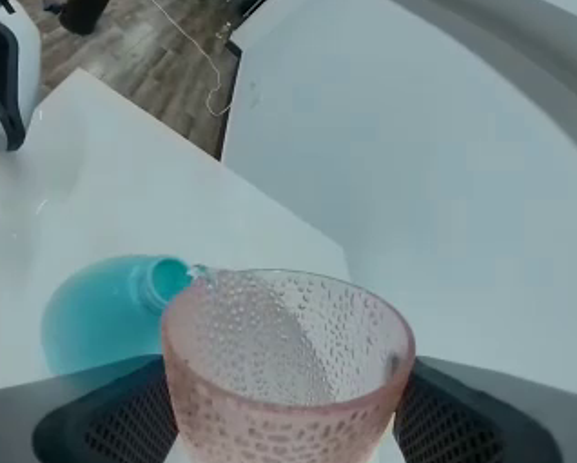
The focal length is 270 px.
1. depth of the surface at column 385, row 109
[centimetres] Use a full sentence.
The surface at column 385, row 109 is at a depth of 85.6 cm.
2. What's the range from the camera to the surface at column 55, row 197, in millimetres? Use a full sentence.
The camera sees the surface at column 55, row 197 at a depth of 212 mm.
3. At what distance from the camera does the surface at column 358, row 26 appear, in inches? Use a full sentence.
The surface at column 358, row 26 appears at a camera distance of 50.0 in.
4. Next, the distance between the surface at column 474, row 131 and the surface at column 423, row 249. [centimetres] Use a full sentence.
Going straight from the surface at column 474, row 131 to the surface at column 423, row 249 covers 33.9 cm.
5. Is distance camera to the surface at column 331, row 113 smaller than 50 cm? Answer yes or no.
no
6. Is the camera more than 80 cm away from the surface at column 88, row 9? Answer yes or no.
yes
